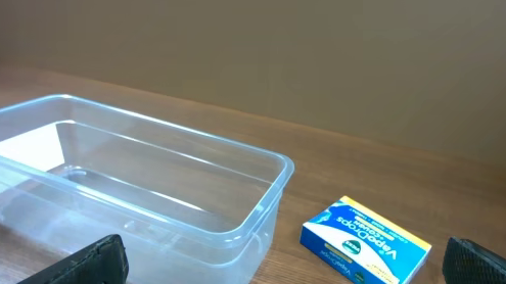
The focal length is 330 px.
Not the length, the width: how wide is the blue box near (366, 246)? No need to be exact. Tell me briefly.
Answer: Maybe 4 inches.
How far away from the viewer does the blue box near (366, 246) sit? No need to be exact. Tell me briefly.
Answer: 13 inches, roughly.
